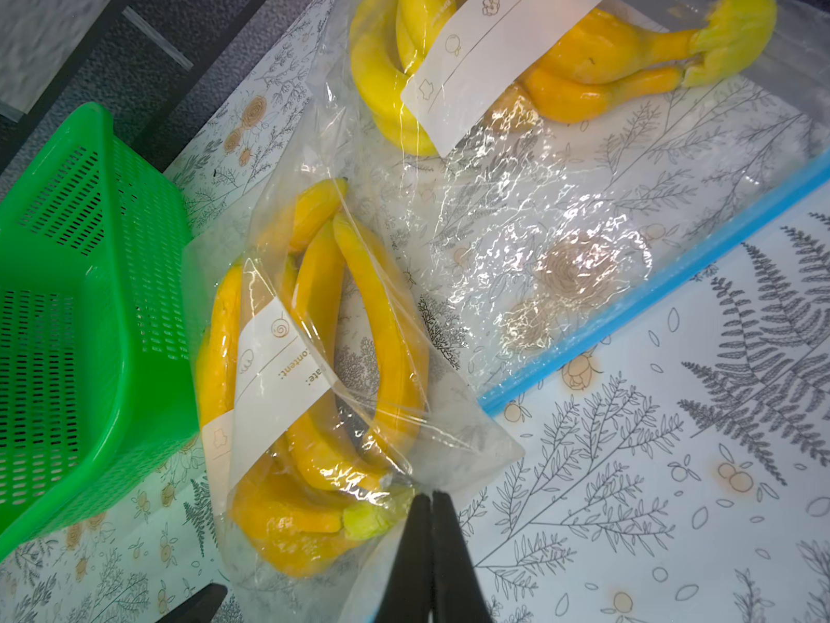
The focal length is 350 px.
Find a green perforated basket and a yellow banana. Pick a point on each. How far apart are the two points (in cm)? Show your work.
Green perforated basket: pixel (70, 405), depth ~ 39.4 cm
Yellow banana: pixel (398, 334), depth ~ 22.3 cm
Gap across the image ~ 39.4 cm
Depth gap = 39.4 - 22.3 = 17.1 cm
Distance = sqrt(gap across the image**2 + depth gap**2) = sqrt(39.4**2 + 17.1**2) = 43.0 cm
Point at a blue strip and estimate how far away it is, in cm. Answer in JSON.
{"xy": [609, 319], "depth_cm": 20.2}
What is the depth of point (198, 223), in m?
0.402
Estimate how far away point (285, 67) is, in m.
0.403
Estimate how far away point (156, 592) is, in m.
0.300
